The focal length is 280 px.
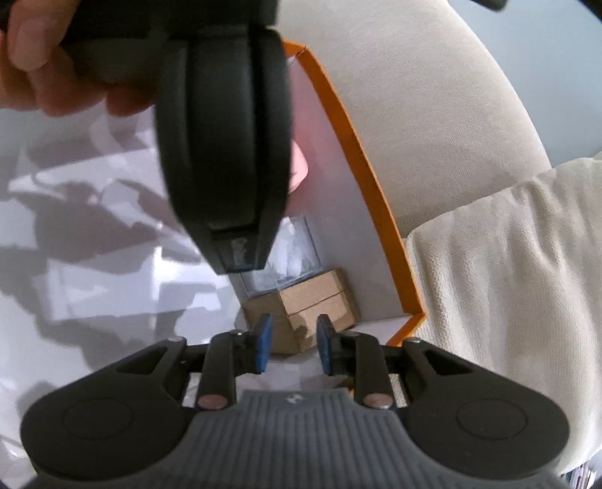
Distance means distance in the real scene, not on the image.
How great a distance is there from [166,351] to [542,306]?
0.23 metres

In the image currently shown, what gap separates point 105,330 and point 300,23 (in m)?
0.38

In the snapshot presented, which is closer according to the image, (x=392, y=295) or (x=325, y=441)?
(x=325, y=441)

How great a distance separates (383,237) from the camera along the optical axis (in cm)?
15.1

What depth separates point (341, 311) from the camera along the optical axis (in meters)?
0.16

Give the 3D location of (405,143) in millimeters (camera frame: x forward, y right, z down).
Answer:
(261, 105, -113)

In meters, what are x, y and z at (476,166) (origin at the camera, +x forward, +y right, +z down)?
(0.235, 0.174, -0.088)

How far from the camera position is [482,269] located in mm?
175

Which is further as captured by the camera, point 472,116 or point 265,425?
point 472,116

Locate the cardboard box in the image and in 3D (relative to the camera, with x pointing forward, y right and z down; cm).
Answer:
(316, 305), at (15.5, 0.8, 2.8)

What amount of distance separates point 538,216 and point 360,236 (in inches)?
5.80

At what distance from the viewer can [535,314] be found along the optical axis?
0.496ft

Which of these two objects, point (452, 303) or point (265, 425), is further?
point (452, 303)

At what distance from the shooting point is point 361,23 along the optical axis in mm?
240

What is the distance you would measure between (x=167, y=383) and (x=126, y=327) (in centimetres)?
10.4

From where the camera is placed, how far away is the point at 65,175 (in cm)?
12.2

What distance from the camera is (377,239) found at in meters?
0.15

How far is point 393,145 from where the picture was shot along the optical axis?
26.7 centimetres
